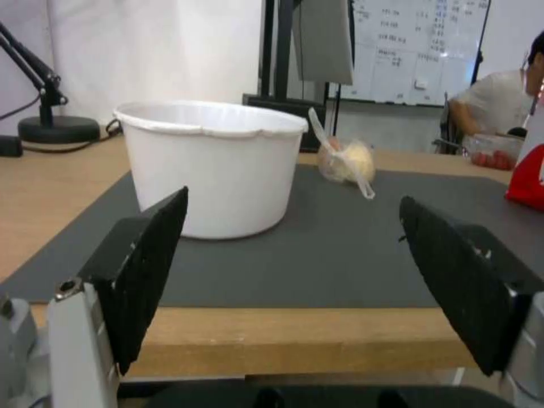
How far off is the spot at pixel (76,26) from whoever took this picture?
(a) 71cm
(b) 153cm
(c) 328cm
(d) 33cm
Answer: a
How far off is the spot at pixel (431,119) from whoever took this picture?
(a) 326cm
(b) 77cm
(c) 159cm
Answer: a
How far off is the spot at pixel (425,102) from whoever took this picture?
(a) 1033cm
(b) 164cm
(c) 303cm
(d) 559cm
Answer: c
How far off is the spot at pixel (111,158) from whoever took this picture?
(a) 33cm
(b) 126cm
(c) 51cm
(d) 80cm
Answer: c
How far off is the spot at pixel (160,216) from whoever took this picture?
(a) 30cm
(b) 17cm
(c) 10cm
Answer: c
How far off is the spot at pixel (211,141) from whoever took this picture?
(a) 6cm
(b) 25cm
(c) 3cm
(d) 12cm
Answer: b
